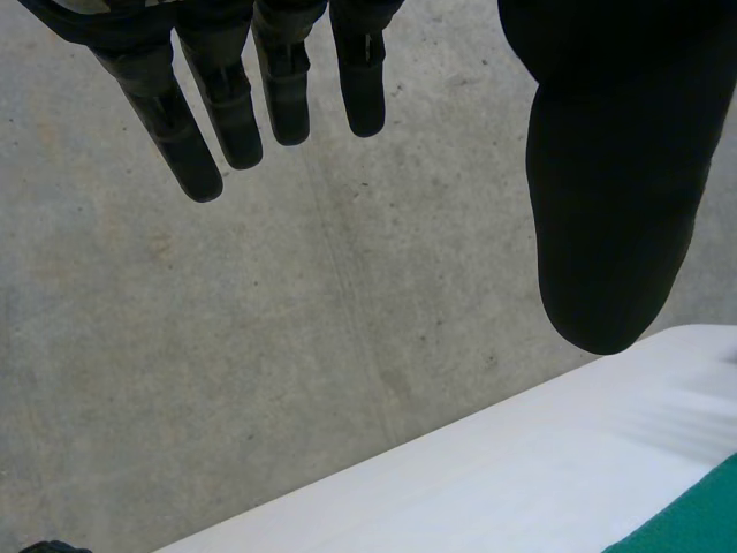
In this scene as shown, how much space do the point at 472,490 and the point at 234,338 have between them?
38.8 centimetres

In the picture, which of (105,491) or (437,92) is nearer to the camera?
(105,491)

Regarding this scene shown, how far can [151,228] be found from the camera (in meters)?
0.646

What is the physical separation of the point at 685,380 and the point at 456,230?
40.9 centimetres

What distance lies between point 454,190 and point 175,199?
1.492 feet

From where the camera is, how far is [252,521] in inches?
24.58

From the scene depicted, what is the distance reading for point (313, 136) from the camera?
72.4 cm

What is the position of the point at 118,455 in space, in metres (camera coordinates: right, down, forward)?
(-0.347, 0.242, 0.619)

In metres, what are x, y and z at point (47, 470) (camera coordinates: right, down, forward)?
(-0.426, 0.252, 0.593)

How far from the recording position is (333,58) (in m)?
0.741

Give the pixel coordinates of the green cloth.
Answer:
(691, 524)

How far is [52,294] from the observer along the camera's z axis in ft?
1.986

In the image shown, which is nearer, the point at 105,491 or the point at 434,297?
the point at 105,491

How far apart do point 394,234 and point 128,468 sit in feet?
1.715

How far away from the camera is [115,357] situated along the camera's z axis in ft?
2.046

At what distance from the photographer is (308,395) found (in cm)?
70.0

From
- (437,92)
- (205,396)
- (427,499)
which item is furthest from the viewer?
(437,92)

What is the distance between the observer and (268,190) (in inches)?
27.51
